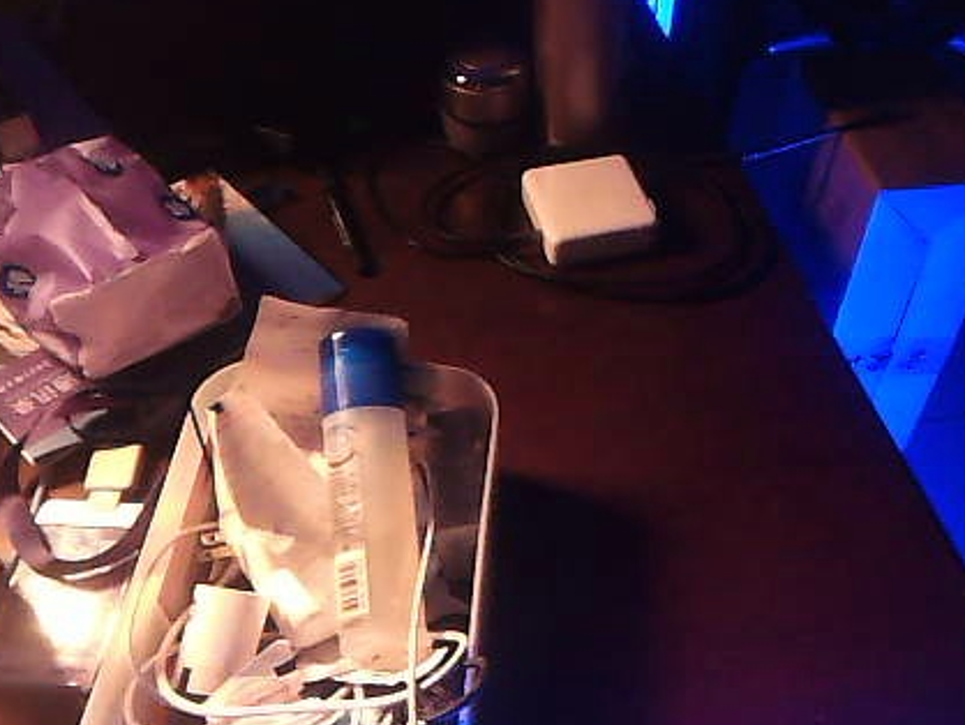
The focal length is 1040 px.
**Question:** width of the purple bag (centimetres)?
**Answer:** 11.1 cm.

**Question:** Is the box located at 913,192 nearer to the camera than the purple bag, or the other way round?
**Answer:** The purple bag.

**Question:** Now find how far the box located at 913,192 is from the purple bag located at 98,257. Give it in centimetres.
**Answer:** 52.9 cm.

